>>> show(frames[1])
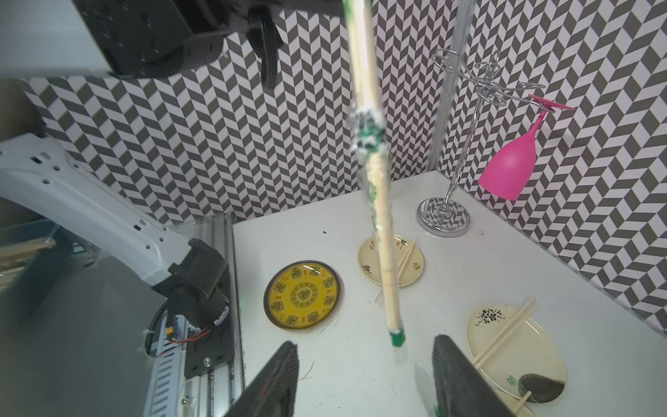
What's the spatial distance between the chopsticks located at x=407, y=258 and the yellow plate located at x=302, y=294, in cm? 25.3
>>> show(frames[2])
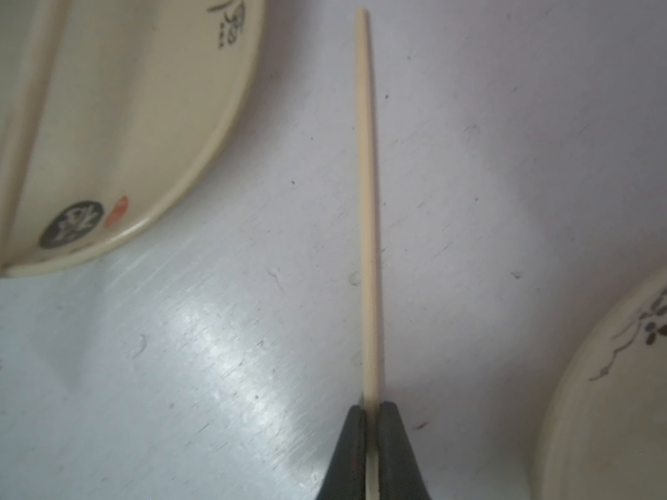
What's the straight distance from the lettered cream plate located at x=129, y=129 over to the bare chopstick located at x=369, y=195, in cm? 8.1
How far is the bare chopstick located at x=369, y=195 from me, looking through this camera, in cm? 9.7
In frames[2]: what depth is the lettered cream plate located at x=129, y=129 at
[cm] 9.7
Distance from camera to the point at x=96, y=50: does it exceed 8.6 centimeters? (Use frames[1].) Yep
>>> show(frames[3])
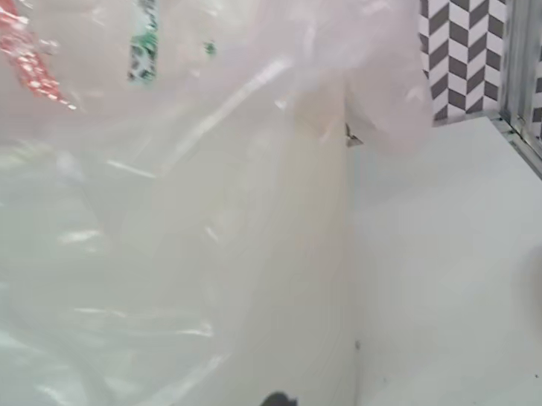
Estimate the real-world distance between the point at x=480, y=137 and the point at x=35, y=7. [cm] 45.2
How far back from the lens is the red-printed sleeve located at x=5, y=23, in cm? 25.6
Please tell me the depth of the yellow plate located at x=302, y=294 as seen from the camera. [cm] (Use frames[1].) 48.9
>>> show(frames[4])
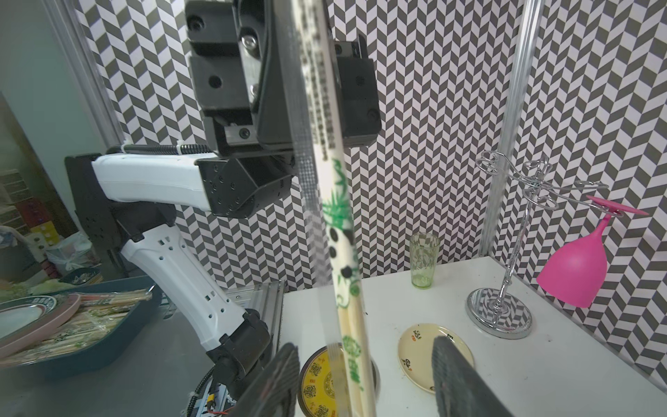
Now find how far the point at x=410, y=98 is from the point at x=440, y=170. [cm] 22.3
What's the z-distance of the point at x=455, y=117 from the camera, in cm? 66.7
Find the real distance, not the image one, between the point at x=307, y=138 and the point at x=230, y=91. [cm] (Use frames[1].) 21.0
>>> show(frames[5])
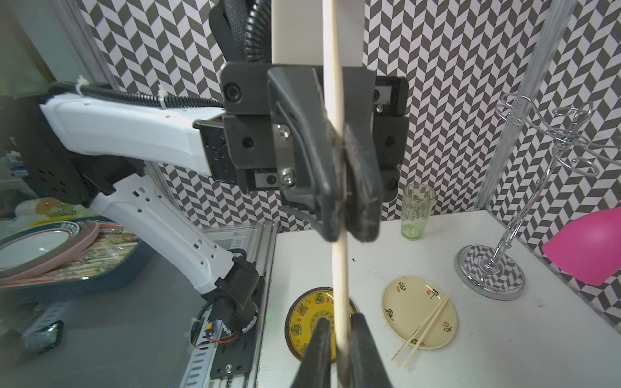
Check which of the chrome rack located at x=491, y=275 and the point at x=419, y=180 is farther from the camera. point at x=419, y=180
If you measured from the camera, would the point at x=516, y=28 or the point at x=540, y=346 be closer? point at x=540, y=346
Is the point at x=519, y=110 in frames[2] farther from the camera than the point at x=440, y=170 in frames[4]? Nope
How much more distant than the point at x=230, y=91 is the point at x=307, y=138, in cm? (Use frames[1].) 13.4
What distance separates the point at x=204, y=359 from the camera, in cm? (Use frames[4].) 51.0
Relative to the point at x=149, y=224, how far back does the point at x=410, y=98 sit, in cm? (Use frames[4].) 28.8
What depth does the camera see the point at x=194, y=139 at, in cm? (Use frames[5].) 20.5
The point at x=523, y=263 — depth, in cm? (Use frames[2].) 9.6
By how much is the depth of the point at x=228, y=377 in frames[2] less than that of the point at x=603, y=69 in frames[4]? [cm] 36.4
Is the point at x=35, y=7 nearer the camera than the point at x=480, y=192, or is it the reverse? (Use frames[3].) point at x=35, y=7
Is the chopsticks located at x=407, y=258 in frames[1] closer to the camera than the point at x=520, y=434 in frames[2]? Nope
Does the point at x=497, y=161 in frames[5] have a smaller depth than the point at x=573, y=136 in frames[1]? Nope
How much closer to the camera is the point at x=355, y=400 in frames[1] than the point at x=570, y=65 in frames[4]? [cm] 16.4
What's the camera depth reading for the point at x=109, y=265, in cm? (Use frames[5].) 53.9
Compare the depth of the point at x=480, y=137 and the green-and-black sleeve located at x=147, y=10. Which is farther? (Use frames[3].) point at x=480, y=137
